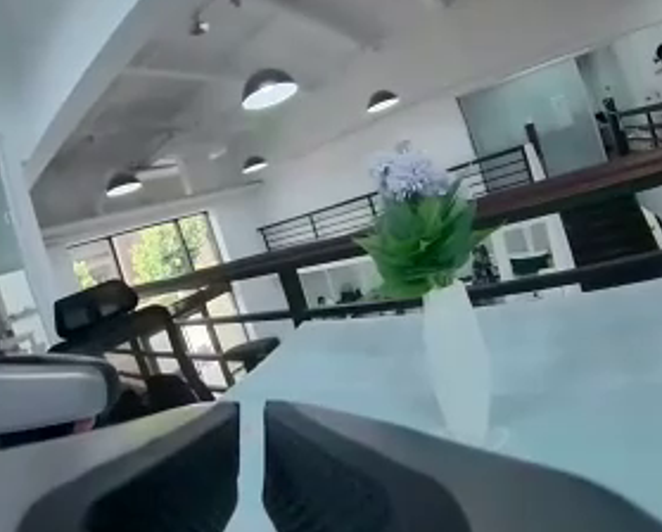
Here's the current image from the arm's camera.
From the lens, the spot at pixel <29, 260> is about 1.95 meters away.
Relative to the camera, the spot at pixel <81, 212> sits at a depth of 4.07 meters.
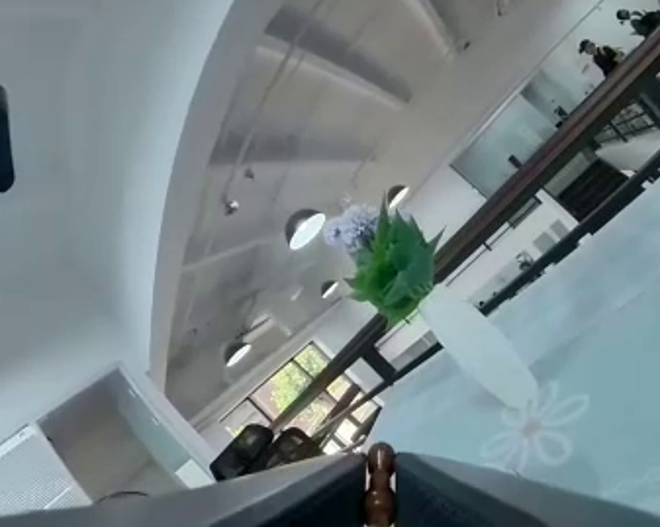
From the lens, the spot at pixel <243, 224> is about 4.10 meters away.
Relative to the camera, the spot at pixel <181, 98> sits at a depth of 1.24 meters.
